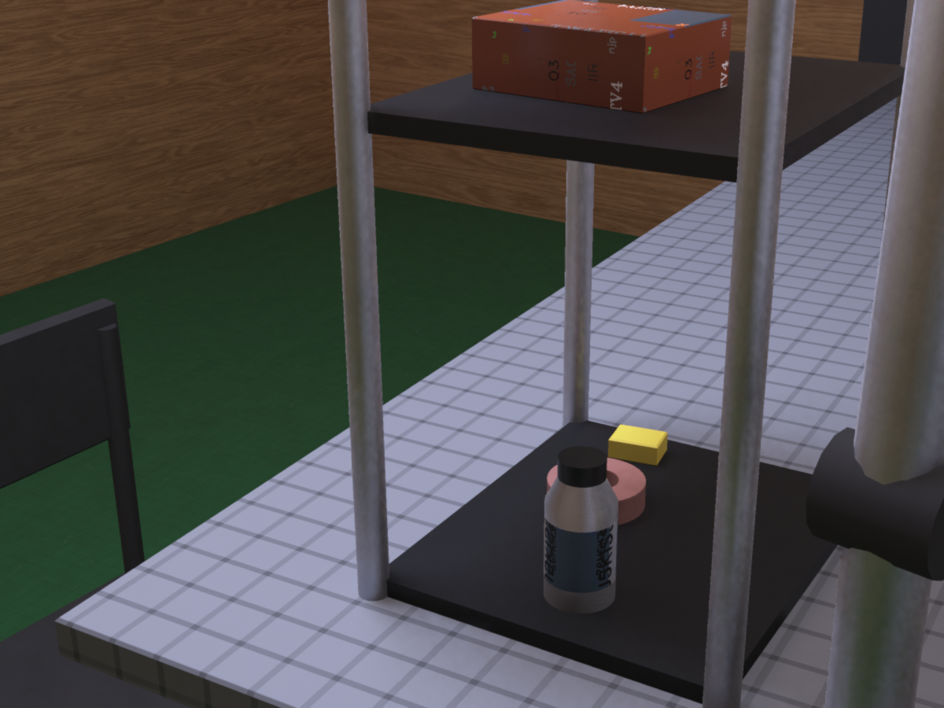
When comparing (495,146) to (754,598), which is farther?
(754,598)

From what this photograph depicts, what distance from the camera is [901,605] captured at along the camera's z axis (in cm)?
59.5

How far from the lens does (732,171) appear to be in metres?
0.641

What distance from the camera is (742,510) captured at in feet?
2.268

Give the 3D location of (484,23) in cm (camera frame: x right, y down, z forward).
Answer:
(0.7, -19.3, 77.9)

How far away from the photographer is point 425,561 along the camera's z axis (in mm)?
881

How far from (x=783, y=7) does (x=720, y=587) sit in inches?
11.93

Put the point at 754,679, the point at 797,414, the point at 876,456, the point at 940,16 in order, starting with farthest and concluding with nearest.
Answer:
the point at 797,414, the point at 754,679, the point at 876,456, the point at 940,16

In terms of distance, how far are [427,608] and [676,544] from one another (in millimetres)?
176

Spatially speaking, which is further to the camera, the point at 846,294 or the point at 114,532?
the point at 114,532

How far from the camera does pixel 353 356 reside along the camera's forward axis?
797 millimetres

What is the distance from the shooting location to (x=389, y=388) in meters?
3.529

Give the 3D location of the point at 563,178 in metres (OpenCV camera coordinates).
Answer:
(0.335, -0.639, 4.864)

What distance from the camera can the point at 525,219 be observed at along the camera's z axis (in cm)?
495.8

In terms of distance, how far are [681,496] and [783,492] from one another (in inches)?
2.93

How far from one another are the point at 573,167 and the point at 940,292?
0.482 metres

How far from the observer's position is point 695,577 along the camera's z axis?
2.816 feet
